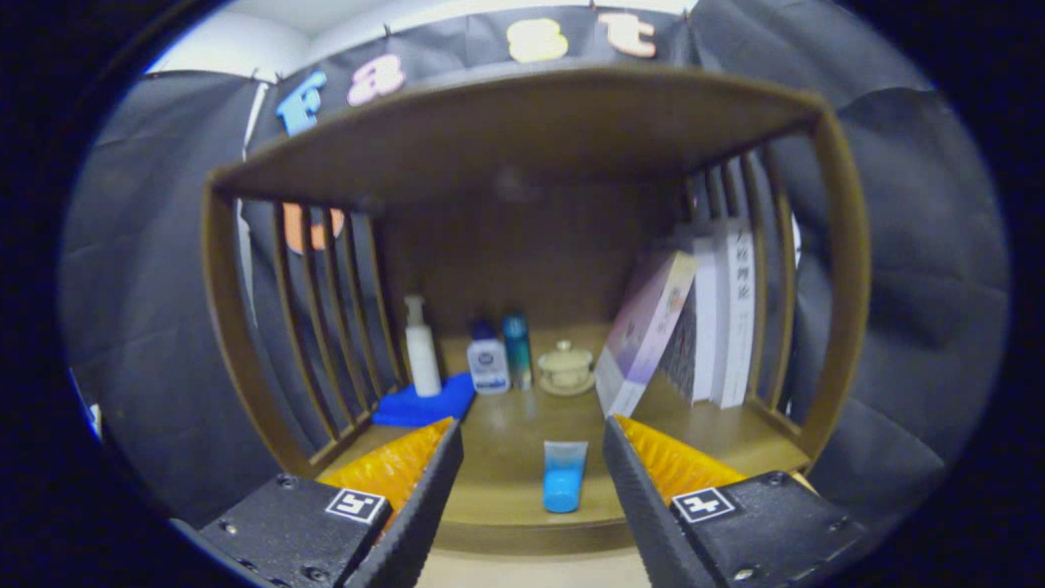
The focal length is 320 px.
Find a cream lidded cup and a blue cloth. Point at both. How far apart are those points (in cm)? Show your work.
Cream lidded cup: pixel (566, 368), depth ≈ 44.3 cm
Blue cloth: pixel (420, 404), depth ≈ 41.0 cm
Difference in the image plane ≈ 21.6 cm
Depth difference = 44.3 - 41.0 = 3.3 cm
Straight-line distance = sqrt(difference in the image plane^2 + depth difference^2) = sqrt(21.6^2 + 3.3^2) = 21.9 cm
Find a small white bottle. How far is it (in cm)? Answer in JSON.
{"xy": [488, 358], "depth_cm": 48.0}
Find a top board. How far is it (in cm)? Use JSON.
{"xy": [529, 131], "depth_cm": 25.6}
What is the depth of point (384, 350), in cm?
49.4
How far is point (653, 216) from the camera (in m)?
0.49
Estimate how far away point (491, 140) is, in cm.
26.8
